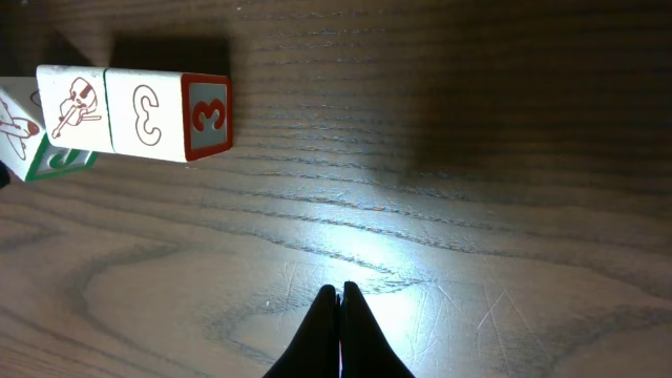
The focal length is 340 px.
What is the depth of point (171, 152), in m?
0.113
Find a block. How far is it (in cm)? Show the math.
Pixel: (169, 106)
Endpoints: (165, 159), (170, 72)
Size in pixels = sqrt((170 - 165)^2 + (159 - 72)^2) = 87 px
True size: about 2.8 cm
Distance = focal length * true size / size in pixels = 340 * 2.8 / 87 = 10.9 cm
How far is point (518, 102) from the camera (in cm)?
10.8
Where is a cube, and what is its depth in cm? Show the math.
Pixel: (74, 95)
Endpoints: (70, 66), (79, 148)
Size in pixels = sqrt((79 - 70)^2 + (148 - 66)^2) = 82 px
True size: about 2.8 cm
Distance = focal length * true size / size in pixels = 340 * 2.8 / 82 = 11.6 cm
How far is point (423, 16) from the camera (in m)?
0.109
